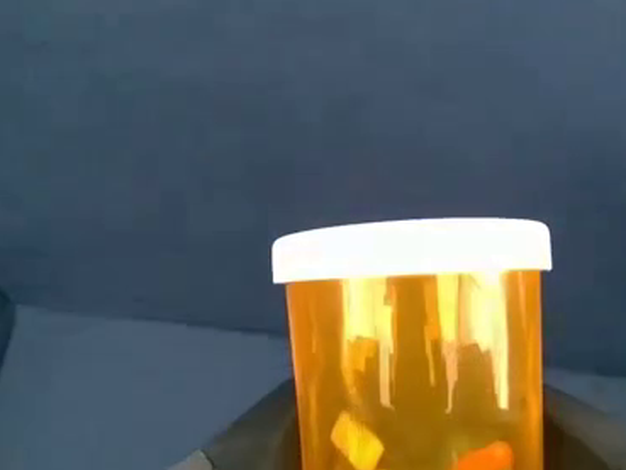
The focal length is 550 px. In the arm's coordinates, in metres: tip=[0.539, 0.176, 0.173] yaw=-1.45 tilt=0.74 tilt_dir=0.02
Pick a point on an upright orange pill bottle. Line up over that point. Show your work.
Upright orange pill bottle: pixel (413, 402)
Going straight down, the gripper lands at: (404, 393)
Error right in the image ≈ -0.004 m
Error up in the image ≈ -0.009 m
Image right, in the arm's axes = (cos(yaw), sin(yaw)) = (cos(-1.45), sin(-1.45)) = (0.121, -0.993)
Image up, in the arm's axes = (-sin(yaw), cos(yaw)) = (0.993, 0.121)
Move = error right × image right + error up × image up = -0.004 × (0.121, -0.993) + (-0.009) × (0.993, 0.121) = (-0.009, 0.003) m
Goal = tip + move = (0.539, 0.176) + (-0.009, 0.003) = (0.530, 0.179) m
Distance to move = √((-0.009)² + 0.003²) = 0.009 m
Lined up before moving (within 0.02 m)? 0.009 < 0.02, so yes
